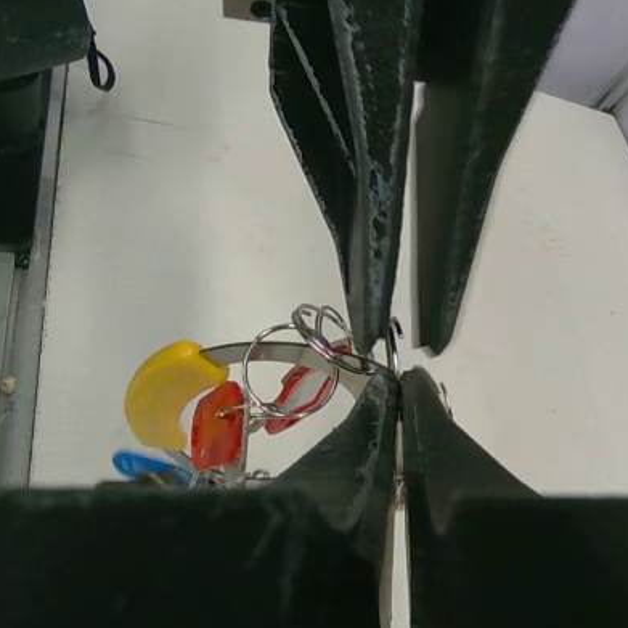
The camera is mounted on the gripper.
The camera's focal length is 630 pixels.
### The length of the red tag at (x=217, y=436) is what, in cm?
2.3

### Please tell me the depth of the yellow tag at (x=174, y=375) as seen from the camera. Use cm.
17.5

### What distance separates the red tag at (x=217, y=436) from the camera, in cm?
17.7

